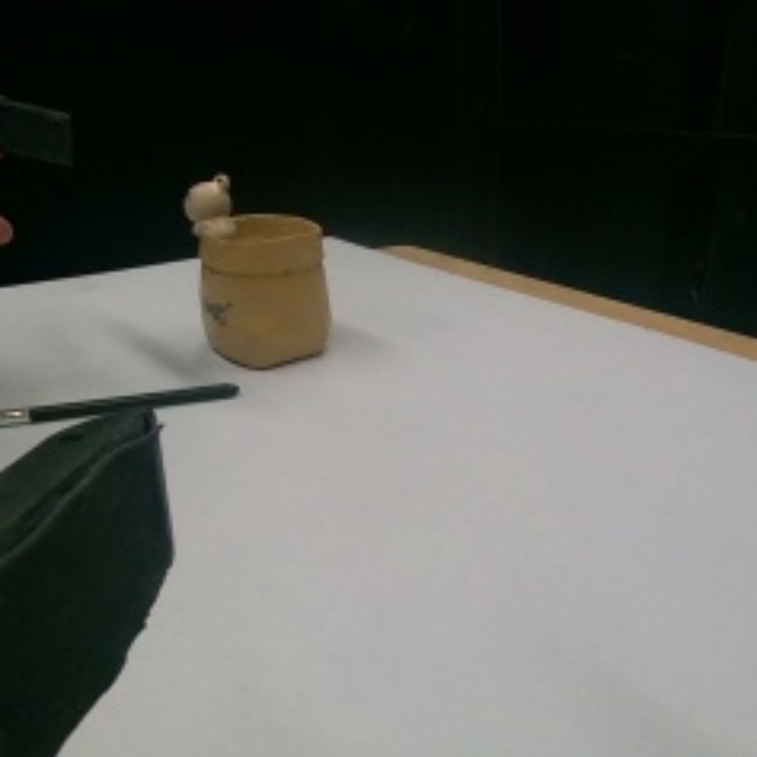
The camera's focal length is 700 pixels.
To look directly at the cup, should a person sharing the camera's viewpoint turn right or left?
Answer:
left
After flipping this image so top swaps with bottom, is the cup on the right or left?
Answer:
left
